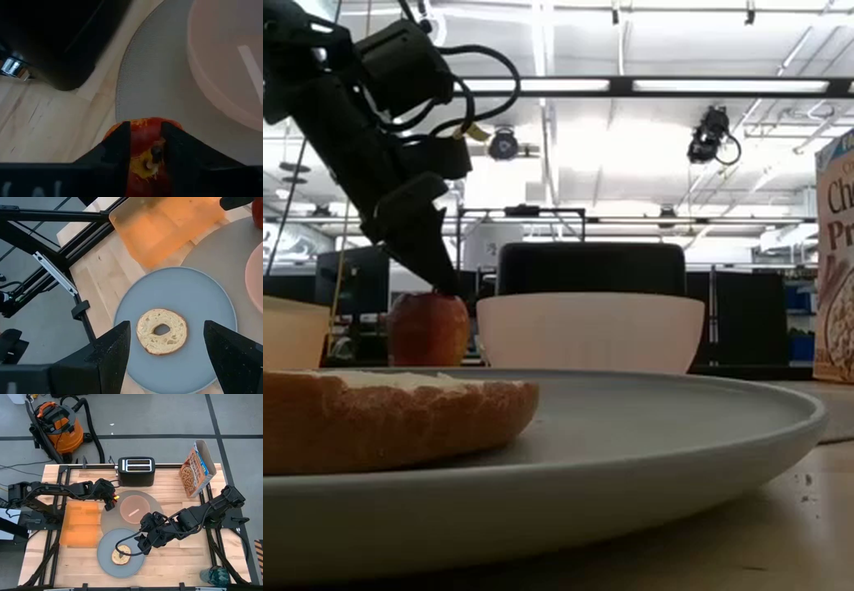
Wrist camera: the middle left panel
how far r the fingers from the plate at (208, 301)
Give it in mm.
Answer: 274
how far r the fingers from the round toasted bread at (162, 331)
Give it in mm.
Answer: 271
